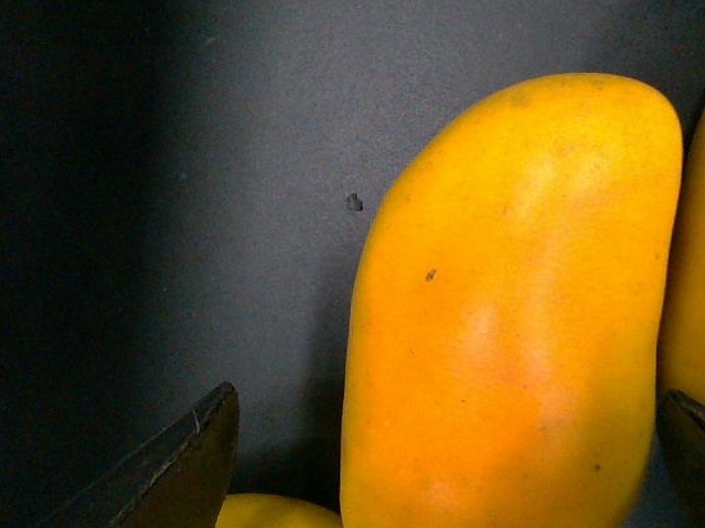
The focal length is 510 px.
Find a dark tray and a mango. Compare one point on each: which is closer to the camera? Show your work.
Dark tray: pixel (188, 170), depth ≈ 13.8 cm
Mango: pixel (509, 235), depth ≈ 7.9 cm
Compare the depths: 7.9 < 13.8
Closer: mango
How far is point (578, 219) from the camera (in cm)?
7.9
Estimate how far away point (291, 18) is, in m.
0.127
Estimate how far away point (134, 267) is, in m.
0.145
